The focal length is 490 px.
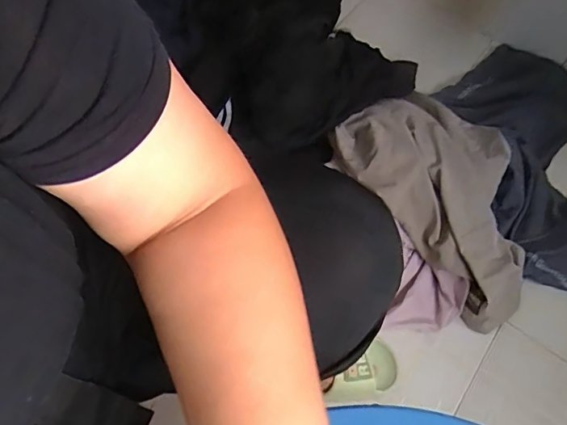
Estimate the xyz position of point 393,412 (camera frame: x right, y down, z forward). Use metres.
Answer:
(0.080, 0.145, 0.357)

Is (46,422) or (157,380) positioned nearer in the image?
(46,422)

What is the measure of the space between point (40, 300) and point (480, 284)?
699 mm

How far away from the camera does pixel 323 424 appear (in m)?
0.25

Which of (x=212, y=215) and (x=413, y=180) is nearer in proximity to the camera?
(x=212, y=215)

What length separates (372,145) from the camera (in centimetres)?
84.3

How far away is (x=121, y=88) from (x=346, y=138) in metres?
0.72

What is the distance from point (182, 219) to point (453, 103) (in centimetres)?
90.4

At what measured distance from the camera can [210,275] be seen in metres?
0.25

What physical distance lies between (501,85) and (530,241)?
353 millimetres

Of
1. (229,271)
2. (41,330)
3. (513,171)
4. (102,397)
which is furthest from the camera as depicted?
(513,171)

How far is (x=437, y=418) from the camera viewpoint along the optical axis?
35.7 cm

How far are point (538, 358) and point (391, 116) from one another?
0.48 meters

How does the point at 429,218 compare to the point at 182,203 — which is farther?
the point at 429,218

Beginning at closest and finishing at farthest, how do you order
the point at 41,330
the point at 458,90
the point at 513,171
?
the point at 41,330, the point at 513,171, the point at 458,90

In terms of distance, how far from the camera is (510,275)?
776 millimetres

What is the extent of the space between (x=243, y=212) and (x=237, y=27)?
815 millimetres

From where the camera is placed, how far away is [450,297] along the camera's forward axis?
32.16 inches

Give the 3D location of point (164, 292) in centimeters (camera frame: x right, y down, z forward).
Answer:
(-6.4, 4.3, 26.3)

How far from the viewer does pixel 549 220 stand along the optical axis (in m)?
0.90

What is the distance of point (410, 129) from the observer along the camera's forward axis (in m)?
0.85

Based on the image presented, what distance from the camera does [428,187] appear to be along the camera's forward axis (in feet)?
2.73

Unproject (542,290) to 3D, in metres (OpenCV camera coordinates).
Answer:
(0.455, 0.137, 0.862)
